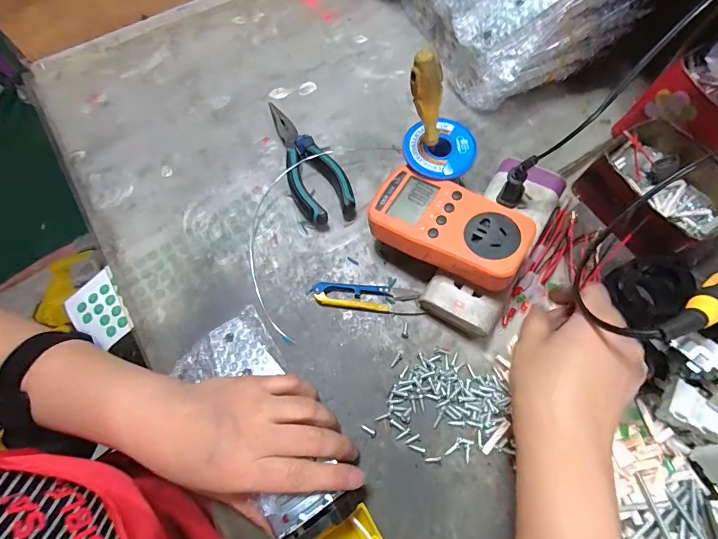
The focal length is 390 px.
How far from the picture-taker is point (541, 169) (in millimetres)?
362

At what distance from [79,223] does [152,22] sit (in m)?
1.381

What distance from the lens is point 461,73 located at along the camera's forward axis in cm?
43.1

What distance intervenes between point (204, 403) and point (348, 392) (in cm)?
11.1

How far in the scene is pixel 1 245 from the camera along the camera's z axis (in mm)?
1426

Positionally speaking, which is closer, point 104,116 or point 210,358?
point 210,358

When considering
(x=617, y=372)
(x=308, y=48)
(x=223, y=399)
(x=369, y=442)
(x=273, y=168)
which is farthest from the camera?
(x=308, y=48)

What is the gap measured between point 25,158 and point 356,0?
1.470m

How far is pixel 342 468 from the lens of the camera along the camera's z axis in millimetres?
260

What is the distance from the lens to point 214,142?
0.411m

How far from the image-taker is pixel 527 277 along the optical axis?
34.8 centimetres

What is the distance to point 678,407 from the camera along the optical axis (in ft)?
0.936

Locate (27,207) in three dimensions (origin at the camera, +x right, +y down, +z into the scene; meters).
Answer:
(-1.217, -0.228, 1.416)

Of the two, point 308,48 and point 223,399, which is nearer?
point 223,399

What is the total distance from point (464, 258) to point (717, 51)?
0.835ft

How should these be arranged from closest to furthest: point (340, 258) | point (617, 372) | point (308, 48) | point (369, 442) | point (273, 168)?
point (617, 372)
point (369, 442)
point (340, 258)
point (273, 168)
point (308, 48)

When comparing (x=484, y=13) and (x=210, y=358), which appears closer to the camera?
(x=210, y=358)

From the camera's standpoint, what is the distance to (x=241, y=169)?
39.7 cm

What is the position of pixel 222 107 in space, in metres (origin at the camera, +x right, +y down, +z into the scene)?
(-0.151, -0.179, 0.428)

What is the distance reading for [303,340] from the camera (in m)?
0.334

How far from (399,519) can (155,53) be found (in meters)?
0.543

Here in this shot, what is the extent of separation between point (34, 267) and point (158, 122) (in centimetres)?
105.6

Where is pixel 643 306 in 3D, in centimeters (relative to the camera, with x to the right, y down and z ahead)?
(24.7, 3.2, 33.6)
